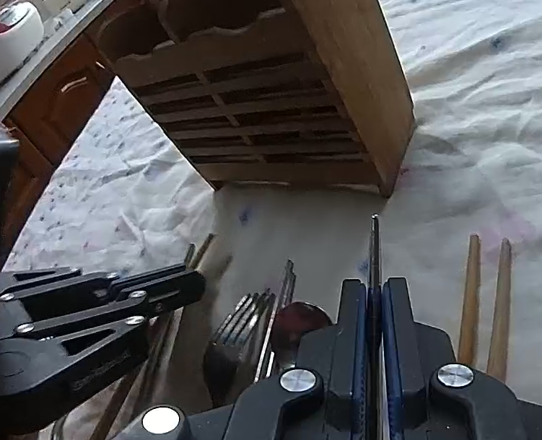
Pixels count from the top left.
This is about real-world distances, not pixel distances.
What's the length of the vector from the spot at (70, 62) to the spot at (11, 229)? 0.498 m
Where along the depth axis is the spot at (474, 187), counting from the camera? 0.208 m
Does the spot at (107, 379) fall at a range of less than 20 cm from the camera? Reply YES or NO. YES
